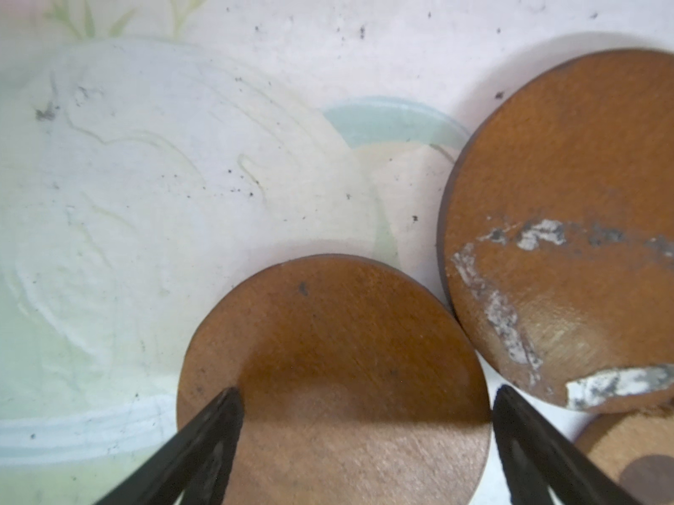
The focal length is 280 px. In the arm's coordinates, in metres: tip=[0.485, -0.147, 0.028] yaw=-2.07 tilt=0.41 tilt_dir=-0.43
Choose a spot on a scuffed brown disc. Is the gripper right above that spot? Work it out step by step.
Scuffed brown disc: at (349, 360)
Spot straight below the gripper: (366, 403)
Error right in the picture ≈ -0.006 m
Error up in the picture ≈ 0.015 m
Picture right, in the arm's axes = (cos(yaw), sin(yaw)) = (cos(-2.07), sin(-2.07)) = (-0.479, -0.878)
Picture up, in the arm's axes = (-sin(yaw), cos(yaw)) = (0.878, -0.479)
Move = error right × picture right + error up × picture up = -0.006 × (-0.479, -0.878) + 0.015 × (0.878, -0.479) = (0.016, -0.002) m
Target = tip + move = (0.485, -0.147) + (0.016, -0.002) = (0.501, -0.149) m
Length of the move = √(0.016² + (-0.002)²) = 0.016 m
Lined up (within 0.02 m)? 0.016 < 0.02, so yes
